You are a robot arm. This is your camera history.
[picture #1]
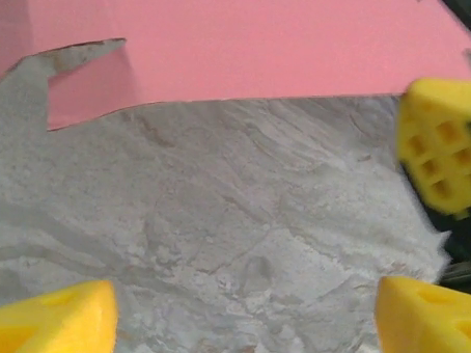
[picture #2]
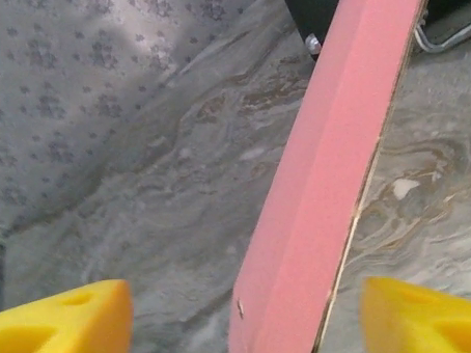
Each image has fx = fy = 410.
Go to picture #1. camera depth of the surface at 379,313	9 centimeters
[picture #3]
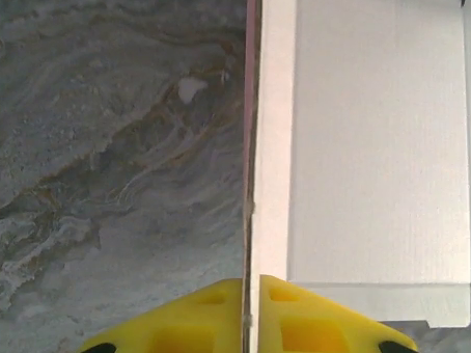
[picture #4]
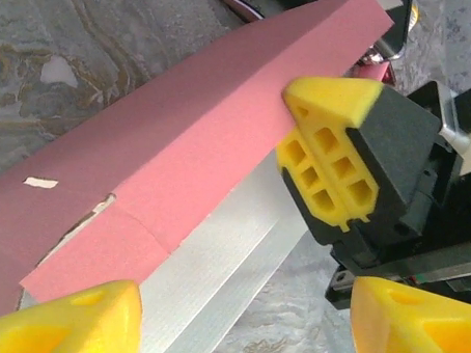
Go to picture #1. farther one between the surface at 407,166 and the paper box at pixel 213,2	The surface at 407,166
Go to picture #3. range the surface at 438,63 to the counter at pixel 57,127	28 centimeters
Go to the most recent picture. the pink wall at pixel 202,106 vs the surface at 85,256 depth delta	4 centimeters
